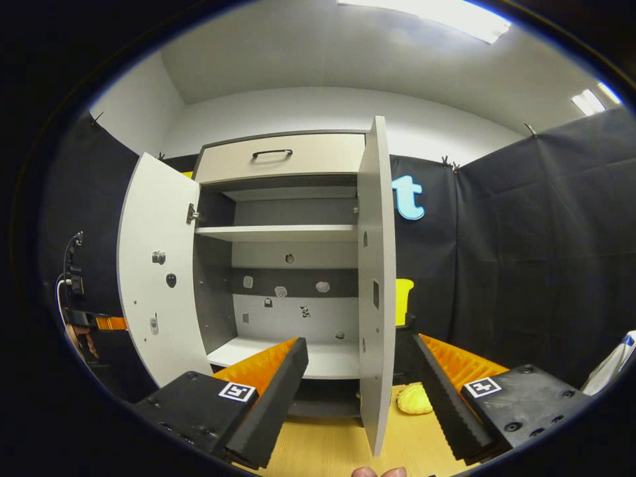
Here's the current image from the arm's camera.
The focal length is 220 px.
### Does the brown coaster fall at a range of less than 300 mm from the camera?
No brown coaster in view.

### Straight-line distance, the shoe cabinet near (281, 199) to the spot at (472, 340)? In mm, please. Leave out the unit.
1039

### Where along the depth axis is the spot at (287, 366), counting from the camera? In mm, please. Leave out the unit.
105

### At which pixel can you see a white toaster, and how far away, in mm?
Not in the image.

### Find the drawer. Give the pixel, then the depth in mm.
(281, 159), 502 mm

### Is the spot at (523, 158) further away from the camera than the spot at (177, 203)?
Yes.

